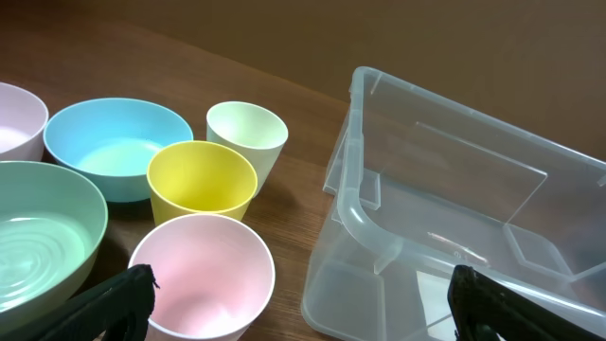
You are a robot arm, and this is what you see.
> If the wrist turned the camera toward the blue bowl at [106, 134], would it be turning right or left?
A: left
B: right
A
> Does moving the pink bowl at [206, 255] to the image centre require decreasing its x-coordinate?
A: yes
B: no
B
> Is the horizontal gap from the blue bowl at [106, 134] to the right edge bigger than half the image width?
A: yes
B: no
A
